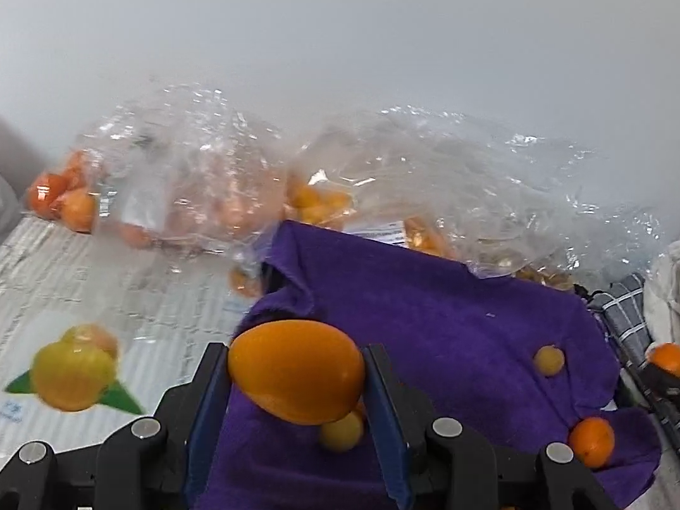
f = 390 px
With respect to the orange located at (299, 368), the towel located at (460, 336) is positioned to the right in the frame.
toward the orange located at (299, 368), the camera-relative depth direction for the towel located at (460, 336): closer
